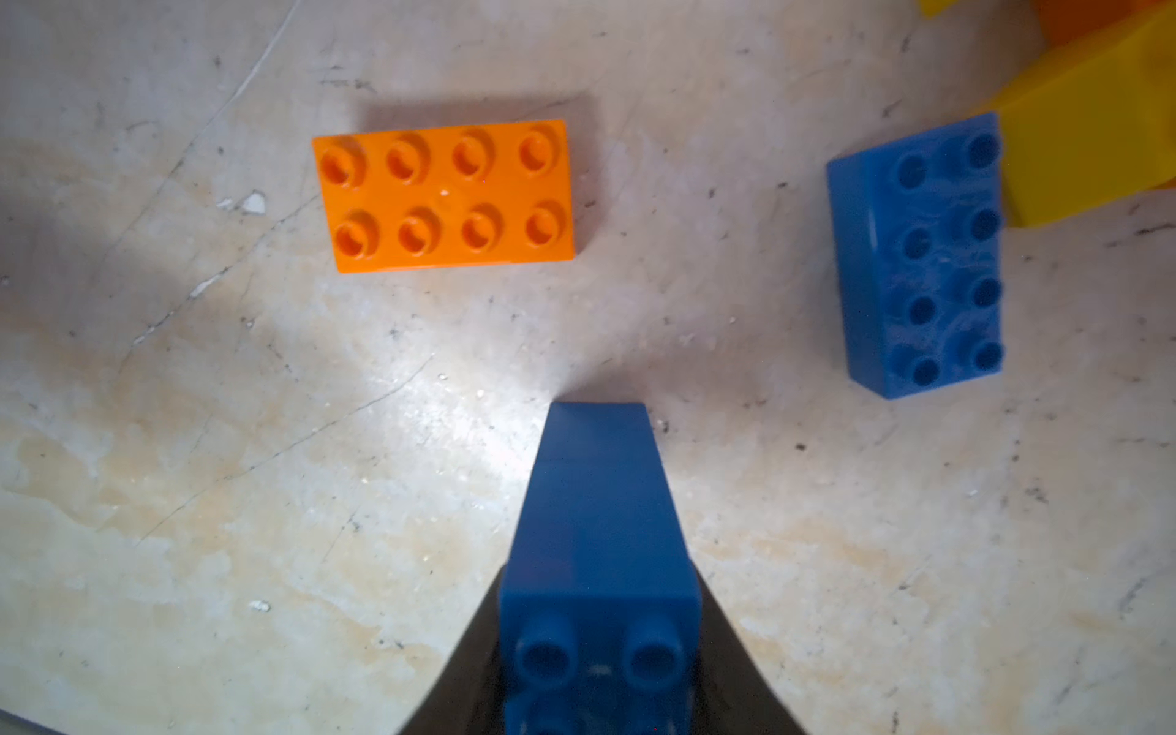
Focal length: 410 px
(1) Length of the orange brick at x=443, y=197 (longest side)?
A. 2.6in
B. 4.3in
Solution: A.
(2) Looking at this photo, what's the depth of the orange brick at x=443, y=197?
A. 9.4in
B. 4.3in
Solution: B.
